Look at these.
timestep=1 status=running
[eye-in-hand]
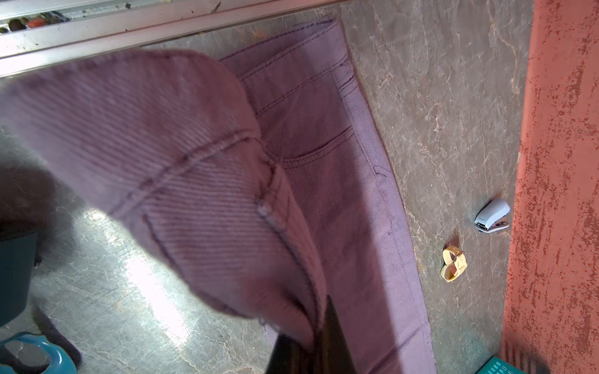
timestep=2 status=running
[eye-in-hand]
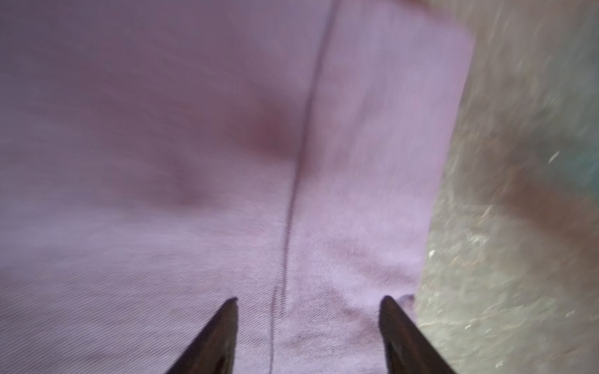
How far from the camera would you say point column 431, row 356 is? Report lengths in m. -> 0.065 meters
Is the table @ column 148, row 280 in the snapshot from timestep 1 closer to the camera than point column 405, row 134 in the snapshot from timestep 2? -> No
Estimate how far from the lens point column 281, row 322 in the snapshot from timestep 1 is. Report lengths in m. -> 0.073 meters
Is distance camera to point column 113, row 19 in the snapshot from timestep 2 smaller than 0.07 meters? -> No
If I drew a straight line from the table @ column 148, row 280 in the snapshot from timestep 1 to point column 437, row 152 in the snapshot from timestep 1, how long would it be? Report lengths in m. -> 0.373 meters
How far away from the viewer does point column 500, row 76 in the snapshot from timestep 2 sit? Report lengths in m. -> 0.207 meters
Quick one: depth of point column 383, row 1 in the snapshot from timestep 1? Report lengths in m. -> 0.233 meters
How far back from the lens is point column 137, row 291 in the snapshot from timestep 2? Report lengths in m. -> 0.141 meters
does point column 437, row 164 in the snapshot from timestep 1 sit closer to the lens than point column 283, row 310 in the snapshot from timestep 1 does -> No
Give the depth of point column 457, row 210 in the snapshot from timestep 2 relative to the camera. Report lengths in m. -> 0.222 meters
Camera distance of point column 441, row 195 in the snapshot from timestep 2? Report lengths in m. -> 0.212 meters
